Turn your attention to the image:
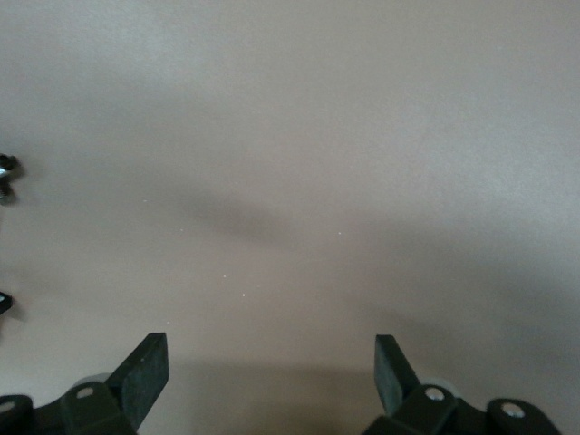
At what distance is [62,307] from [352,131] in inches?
13.21

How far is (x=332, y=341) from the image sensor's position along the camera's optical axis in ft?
1.129

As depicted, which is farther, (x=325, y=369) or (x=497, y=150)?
(x=325, y=369)

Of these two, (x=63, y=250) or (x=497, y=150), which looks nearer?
(x=497, y=150)

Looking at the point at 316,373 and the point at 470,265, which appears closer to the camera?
the point at 470,265

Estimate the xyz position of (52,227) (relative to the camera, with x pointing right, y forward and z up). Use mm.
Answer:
(-232, 336, -6)

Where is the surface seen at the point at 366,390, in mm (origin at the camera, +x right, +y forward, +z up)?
(75, 355, -172)

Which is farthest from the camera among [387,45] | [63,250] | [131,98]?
[63,250]

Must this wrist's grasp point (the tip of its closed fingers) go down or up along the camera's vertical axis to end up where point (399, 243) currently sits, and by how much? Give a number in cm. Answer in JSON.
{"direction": "up", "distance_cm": 4.3}

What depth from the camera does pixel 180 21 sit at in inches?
11.22

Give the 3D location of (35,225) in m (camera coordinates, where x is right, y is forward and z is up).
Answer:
(-0.249, 0.336, -0.004)

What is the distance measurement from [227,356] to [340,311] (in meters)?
0.124

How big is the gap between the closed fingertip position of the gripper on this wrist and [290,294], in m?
0.171

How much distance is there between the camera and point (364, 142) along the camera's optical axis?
0.976 ft

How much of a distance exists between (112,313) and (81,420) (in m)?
0.295

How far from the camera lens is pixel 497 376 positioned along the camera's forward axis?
1.121 feet

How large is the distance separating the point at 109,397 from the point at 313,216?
0.232m

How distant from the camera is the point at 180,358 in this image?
36.1cm

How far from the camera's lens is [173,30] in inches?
11.30

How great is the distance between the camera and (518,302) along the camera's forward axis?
0.322 meters

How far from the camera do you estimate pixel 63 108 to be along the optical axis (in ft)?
1.011

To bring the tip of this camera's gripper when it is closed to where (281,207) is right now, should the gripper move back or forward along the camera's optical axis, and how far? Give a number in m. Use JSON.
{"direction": "forward", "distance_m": 0.151}

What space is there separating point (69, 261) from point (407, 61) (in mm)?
360

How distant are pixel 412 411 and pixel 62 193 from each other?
349 millimetres

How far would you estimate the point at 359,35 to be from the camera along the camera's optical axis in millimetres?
278

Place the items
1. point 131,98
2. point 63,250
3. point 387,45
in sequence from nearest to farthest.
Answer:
point 387,45 → point 131,98 → point 63,250

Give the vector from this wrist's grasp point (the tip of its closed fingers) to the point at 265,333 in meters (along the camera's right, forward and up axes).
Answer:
(-0.017, 0.183, -0.049)
